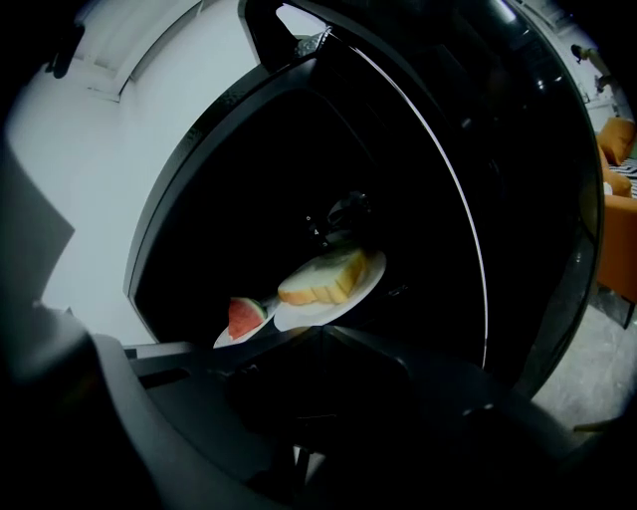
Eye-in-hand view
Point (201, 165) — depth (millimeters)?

69 mm

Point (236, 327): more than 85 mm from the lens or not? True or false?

true

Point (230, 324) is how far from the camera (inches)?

7.9 in

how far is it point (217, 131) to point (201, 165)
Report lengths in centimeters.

2.2 cm

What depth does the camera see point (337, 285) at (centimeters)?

13.0 cm

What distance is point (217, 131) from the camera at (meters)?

0.061 m

